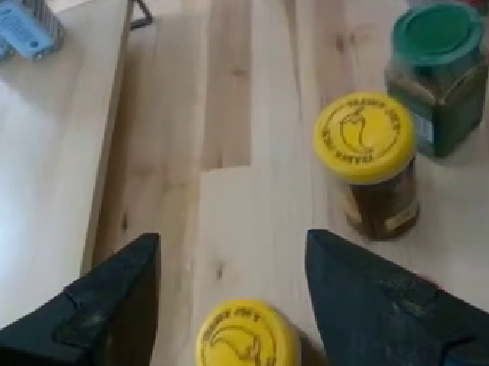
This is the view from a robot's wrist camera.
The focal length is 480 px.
Find the true width of the green-lidded jar at (438, 66). Maybe 5.6 centimetres.
Give the depth of the green-lidded jar at (438, 66) relative to the camera. Maybe 24.5 centimetres.
